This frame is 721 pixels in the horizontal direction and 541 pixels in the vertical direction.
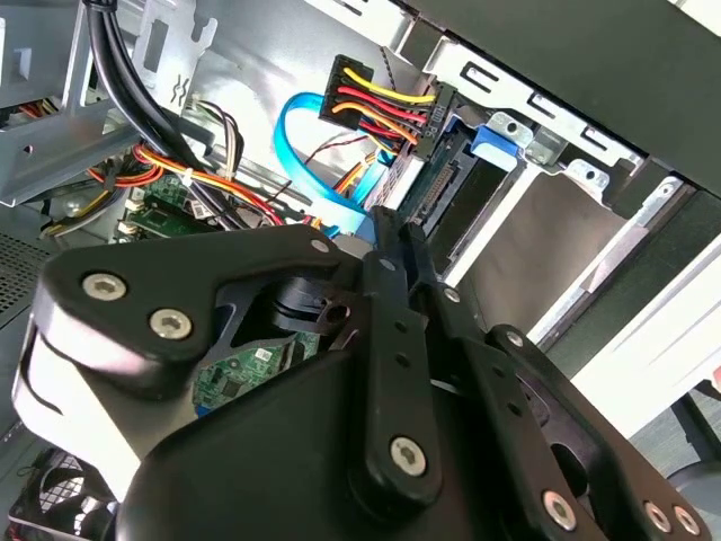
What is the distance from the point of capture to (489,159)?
160 mm

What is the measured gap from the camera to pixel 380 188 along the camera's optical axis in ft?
0.758

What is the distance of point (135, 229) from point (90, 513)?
0.686 feet

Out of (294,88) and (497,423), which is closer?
(497,423)

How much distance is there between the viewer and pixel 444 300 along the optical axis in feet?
0.395

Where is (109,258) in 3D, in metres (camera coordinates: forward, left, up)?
(0.077, 0.044, 0.002)

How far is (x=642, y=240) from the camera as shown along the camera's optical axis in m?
0.163

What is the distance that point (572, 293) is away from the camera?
179 mm

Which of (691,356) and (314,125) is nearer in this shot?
(314,125)

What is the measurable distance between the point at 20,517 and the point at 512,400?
1.155ft

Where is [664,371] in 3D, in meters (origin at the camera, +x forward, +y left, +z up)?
(0.407, -0.281, -0.095)

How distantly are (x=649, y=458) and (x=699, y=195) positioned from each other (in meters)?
1.987

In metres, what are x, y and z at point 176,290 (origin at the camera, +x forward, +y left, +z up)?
(0.078, 0.032, -0.004)

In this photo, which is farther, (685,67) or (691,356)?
(691,356)

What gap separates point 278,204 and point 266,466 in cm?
29.4

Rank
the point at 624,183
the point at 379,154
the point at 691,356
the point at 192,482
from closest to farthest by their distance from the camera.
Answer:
the point at 192,482, the point at 624,183, the point at 379,154, the point at 691,356

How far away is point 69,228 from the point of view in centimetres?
33.0

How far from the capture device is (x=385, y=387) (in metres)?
0.076

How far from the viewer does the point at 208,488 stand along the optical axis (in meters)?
0.056

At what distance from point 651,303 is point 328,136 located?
0.741ft

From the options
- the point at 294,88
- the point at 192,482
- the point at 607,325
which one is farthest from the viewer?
the point at 294,88

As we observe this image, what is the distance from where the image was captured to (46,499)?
318mm

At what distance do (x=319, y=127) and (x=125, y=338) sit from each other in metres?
0.271
